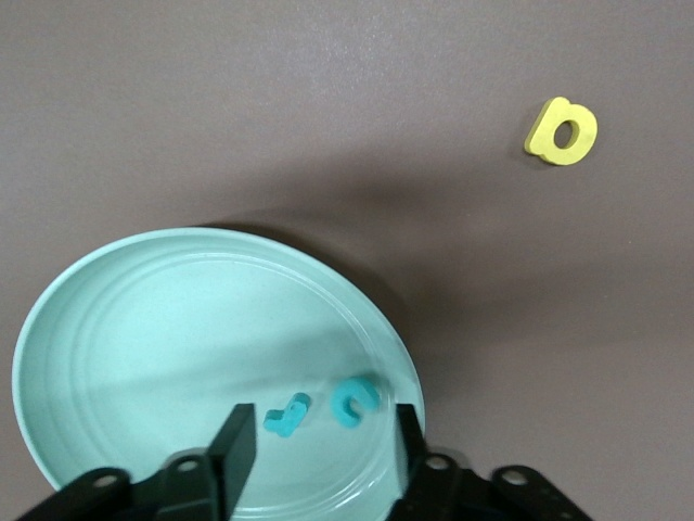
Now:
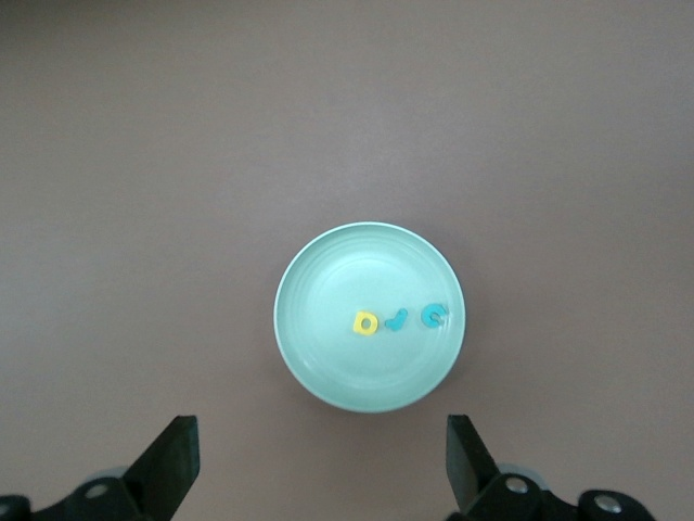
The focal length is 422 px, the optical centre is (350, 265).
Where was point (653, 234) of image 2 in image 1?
out of view
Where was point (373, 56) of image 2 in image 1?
out of view
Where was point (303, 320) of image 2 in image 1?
[98, 403]
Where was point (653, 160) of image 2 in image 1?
out of view
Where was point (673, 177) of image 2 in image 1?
out of view
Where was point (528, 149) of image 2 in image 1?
[638, 58]
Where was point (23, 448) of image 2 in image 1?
out of view
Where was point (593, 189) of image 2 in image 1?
out of view
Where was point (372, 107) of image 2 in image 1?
out of view
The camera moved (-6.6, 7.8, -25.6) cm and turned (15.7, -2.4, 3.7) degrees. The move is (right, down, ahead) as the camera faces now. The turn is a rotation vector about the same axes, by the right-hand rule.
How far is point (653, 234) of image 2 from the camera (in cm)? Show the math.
Match in image 1: out of view, so can't triangulate
Depth by eye ~ 43.5 cm
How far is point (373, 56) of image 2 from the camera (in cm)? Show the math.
Match in image 1: out of view, so can't triangulate
Depth by eye ~ 44.1 cm
